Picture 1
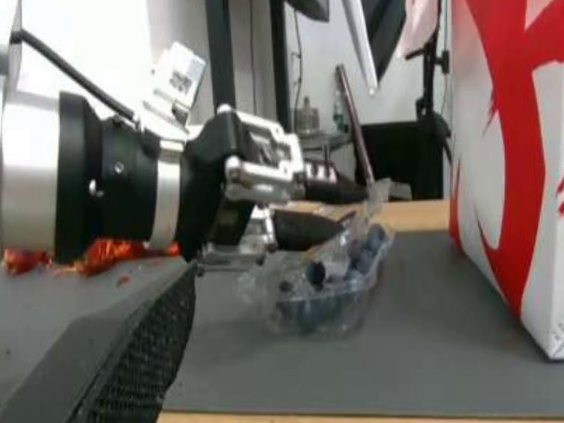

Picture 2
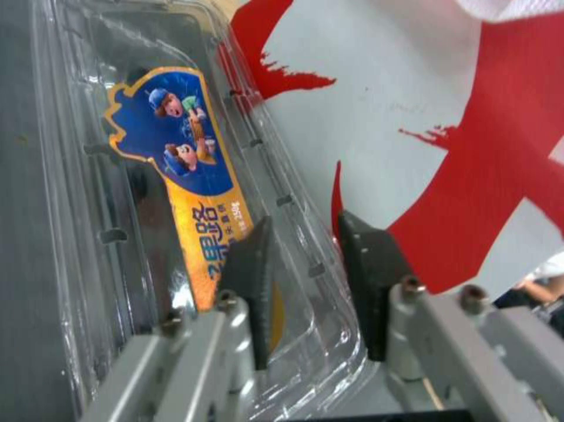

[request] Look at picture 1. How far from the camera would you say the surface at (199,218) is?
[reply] Approx. 11.5 inches.
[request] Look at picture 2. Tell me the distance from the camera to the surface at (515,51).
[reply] Approx. 6.3 inches.
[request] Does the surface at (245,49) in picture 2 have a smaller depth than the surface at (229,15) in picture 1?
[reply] Yes.
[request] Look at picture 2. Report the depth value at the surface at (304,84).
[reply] Approx. 9.6 inches.
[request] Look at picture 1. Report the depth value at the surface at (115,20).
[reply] Approx. 37.3 inches.
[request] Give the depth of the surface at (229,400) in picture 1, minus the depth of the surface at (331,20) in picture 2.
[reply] 1.5 inches.
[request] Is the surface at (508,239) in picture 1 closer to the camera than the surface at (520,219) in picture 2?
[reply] No.
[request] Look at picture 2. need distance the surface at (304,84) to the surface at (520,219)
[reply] Approx. 6.6 inches.
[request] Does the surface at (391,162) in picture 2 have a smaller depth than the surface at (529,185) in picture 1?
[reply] Yes.
